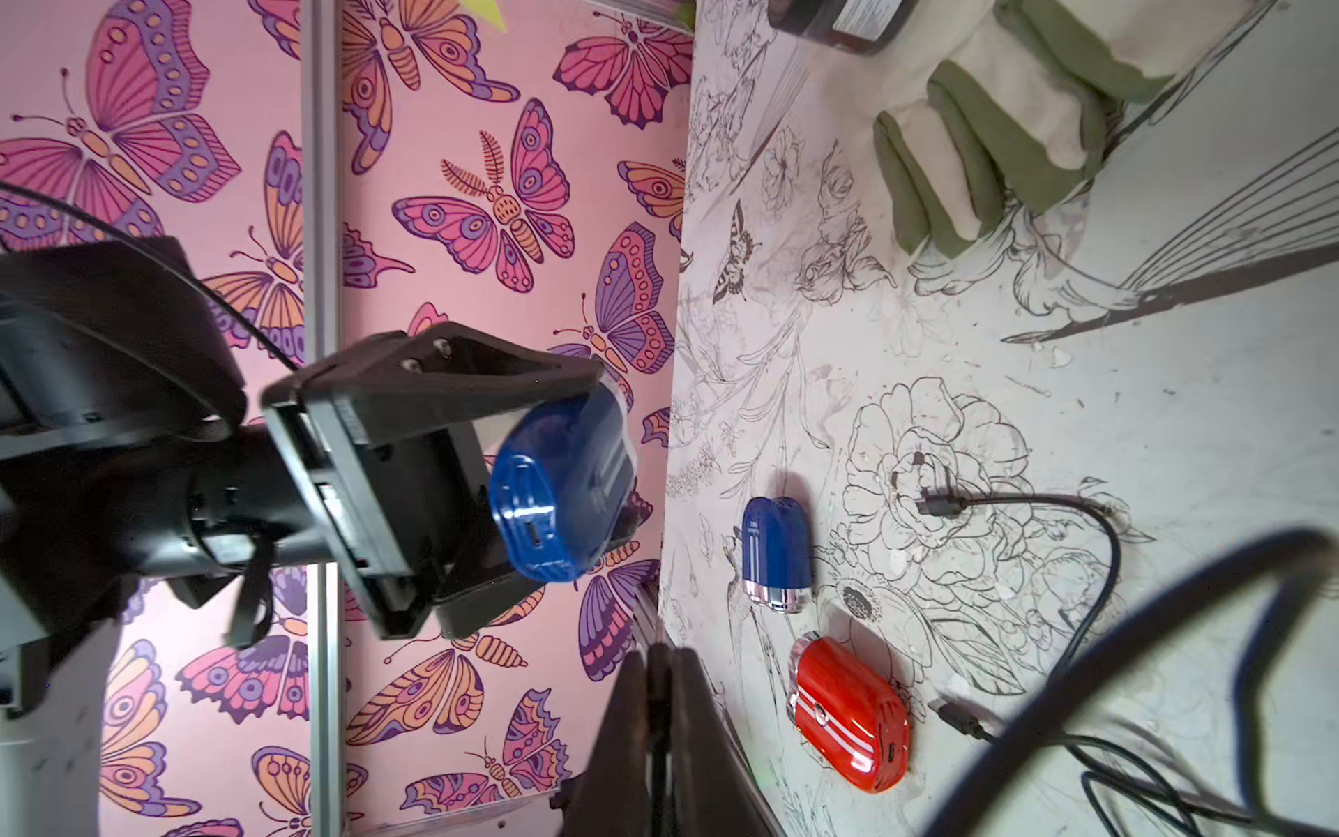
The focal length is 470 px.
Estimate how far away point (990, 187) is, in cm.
20.0
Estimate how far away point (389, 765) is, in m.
0.62
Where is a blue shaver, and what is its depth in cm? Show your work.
Pixel: (562, 485)
Edge pixels: (537, 405), (597, 560)
Apparent span = sqrt((597 - 537)^2 + (560 - 405)^2) = 166 px
Real span ≈ 5.3 cm
Distance from the camera = focal length * real span / apparent span = 470 * 5.3 / 166 = 15.0 cm
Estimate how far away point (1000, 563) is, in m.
0.20
